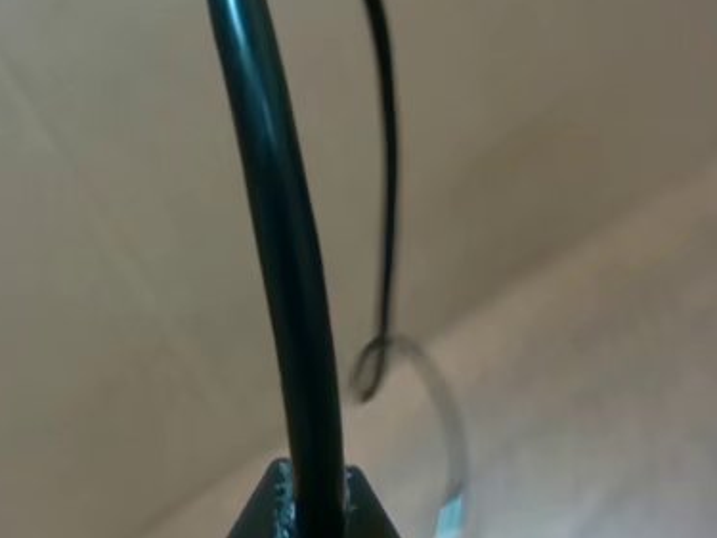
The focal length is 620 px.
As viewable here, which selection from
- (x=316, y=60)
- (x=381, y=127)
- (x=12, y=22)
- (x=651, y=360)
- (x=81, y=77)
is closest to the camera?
(x=12, y=22)

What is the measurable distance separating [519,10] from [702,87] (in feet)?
1.052

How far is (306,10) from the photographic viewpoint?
0.472 m

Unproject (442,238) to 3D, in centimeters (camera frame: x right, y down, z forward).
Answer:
(8.8, -3.2, 66.5)

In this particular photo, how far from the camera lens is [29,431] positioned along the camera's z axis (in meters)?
0.531

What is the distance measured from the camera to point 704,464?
58.4 centimetres

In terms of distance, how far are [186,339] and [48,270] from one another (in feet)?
0.465

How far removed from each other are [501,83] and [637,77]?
0.191m

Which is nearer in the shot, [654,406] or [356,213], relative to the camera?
[356,213]

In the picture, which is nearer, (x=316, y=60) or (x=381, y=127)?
(x=316, y=60)

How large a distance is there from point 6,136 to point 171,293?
0.603ft

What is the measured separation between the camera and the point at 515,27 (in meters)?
0.577

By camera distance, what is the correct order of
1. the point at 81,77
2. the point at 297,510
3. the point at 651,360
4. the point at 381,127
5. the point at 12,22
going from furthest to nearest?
the point at 651,360 > the point at 381,127 > the point at 81,77 > the point at 12,22 > the point at 297,510

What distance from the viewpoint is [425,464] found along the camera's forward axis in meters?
0.649

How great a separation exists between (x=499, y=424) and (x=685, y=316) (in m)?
0.244

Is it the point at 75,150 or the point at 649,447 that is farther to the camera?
the point at 649,447

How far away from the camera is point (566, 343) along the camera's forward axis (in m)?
0.716

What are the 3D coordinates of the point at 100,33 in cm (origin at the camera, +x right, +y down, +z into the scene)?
(-17.4, -15.9, 40.9)

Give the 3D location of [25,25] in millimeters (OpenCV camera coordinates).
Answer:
(-213, -156, 386)

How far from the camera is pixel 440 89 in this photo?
1.871 ft

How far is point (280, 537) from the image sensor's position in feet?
0.222

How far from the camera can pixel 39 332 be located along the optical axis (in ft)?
1.608

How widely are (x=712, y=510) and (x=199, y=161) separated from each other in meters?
0.530
